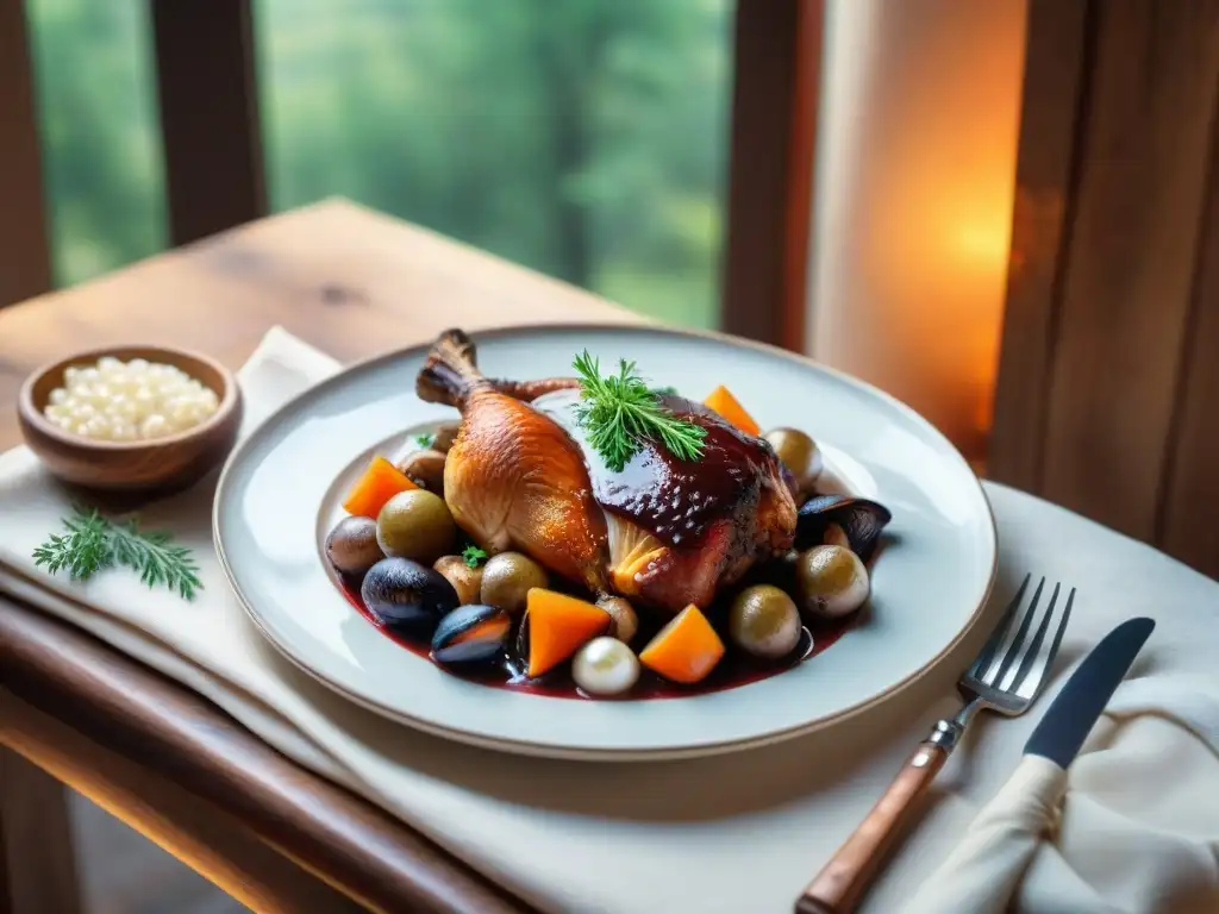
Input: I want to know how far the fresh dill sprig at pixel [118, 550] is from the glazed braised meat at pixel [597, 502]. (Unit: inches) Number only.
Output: 7.4
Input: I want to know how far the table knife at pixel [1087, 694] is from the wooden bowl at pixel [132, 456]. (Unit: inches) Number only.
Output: 14.8
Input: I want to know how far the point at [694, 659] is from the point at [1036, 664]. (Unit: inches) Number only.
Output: 5.0
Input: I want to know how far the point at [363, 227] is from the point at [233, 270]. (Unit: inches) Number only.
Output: 3.2
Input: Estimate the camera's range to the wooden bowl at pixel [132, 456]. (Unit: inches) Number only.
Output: 35.8
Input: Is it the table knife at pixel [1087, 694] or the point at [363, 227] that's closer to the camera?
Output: table knife at pixel [1087, 694]
